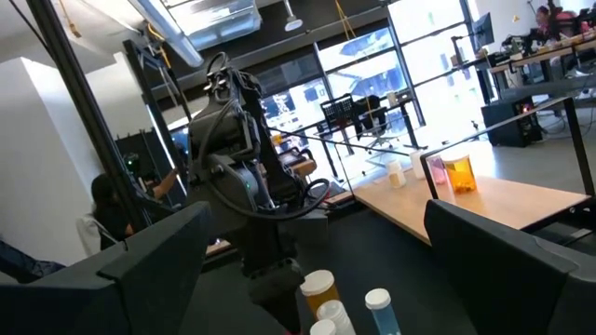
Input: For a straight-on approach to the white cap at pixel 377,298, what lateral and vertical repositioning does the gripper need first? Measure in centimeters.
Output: right by 7.3 centimetres and down by 18.6 centimetres
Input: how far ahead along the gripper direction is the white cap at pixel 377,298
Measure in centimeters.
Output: 15.5 centimetres
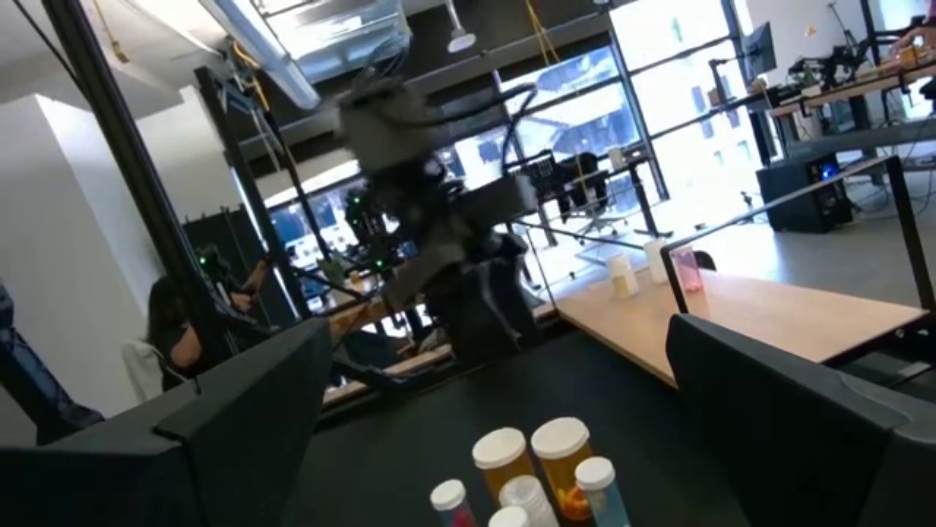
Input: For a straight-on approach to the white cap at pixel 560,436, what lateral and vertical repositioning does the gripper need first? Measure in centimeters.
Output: right by 6.1 centimetres and down by 20.0 centimetres
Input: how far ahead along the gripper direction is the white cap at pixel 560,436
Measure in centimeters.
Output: 20.3 centimetres
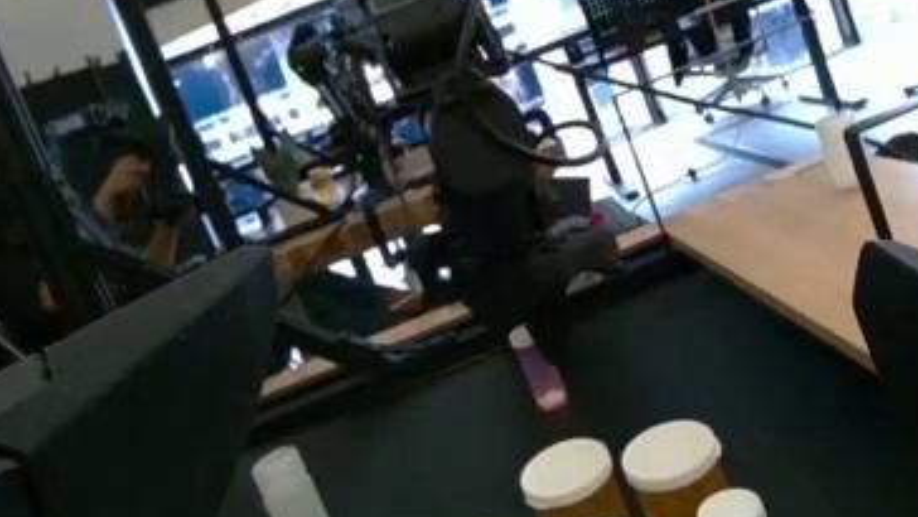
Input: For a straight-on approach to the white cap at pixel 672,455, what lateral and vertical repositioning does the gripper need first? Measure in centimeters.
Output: right by 6.1 centimetres and down by 20.0 centimetres
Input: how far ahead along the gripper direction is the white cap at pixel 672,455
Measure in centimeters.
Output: 20.2 centimetres
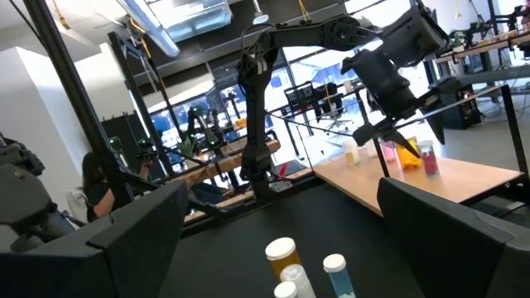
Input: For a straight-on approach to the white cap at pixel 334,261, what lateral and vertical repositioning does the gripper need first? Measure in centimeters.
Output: right by 7.5 centimetres and down by 18.8 centimetres
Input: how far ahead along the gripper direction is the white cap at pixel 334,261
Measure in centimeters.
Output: 16.3 centimetres
